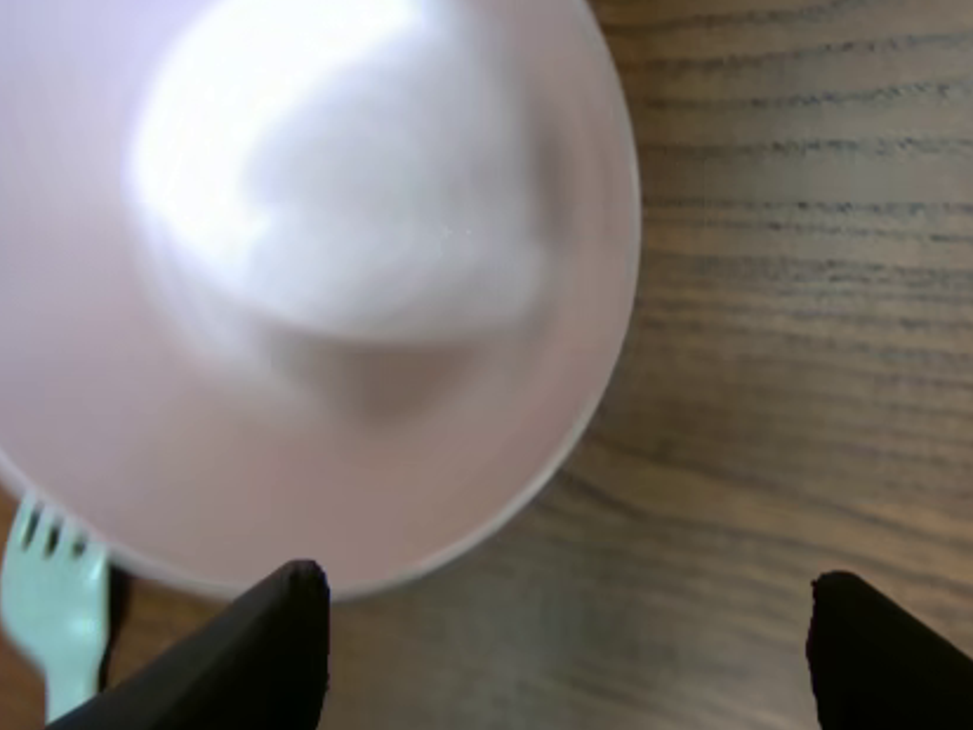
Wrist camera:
How much lateral travel brings the tool tip in line with the fork, in cm?
11.5 left

Along the approach direction, how far is the fork past the fingertips, in cm? Number only.
5.7

